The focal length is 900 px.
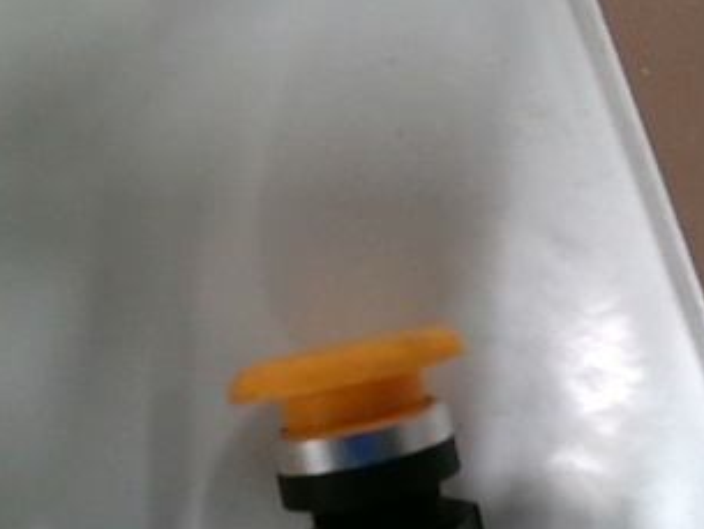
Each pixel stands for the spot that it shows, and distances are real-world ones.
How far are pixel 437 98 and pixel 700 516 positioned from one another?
3.68 inches

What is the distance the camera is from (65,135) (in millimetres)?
175

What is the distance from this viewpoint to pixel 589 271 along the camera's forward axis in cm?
16.7

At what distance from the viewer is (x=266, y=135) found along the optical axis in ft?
0.56

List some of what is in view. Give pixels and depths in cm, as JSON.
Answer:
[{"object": "drawer", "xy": [8, 155], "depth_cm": 17.6}, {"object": "button", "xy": [365, 525], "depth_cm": 13.8}]

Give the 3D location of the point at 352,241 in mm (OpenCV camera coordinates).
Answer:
(0, -4, 170)

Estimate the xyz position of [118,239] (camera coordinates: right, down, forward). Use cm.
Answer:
(-4.4, -0.5, 17.4)

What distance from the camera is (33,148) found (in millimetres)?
176

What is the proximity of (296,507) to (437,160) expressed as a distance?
7.0 cm

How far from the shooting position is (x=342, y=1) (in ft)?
0.56

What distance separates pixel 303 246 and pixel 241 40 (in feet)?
0.14

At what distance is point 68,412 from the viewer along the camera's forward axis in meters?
0.17

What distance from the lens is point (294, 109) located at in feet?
0.56

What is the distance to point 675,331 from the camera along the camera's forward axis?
0.542 feet

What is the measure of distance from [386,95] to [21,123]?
0.07 meters
